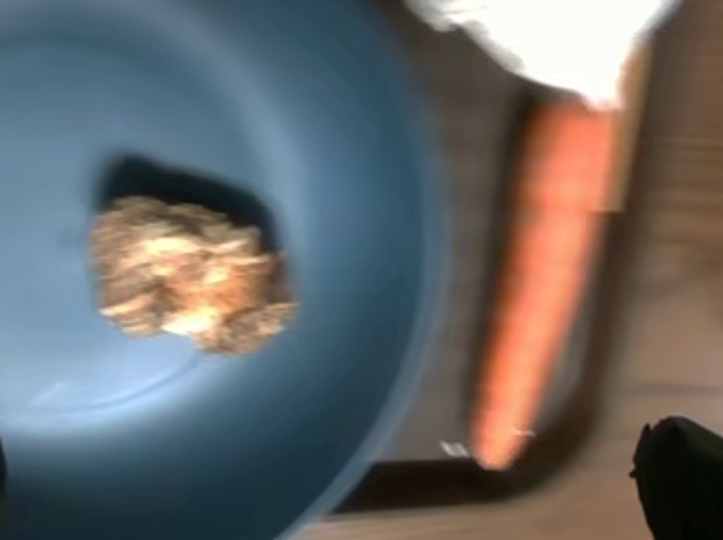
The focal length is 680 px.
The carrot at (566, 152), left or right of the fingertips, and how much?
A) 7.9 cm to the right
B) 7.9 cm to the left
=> A)
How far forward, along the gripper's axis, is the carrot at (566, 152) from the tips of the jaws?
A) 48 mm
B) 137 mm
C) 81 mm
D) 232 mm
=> B)
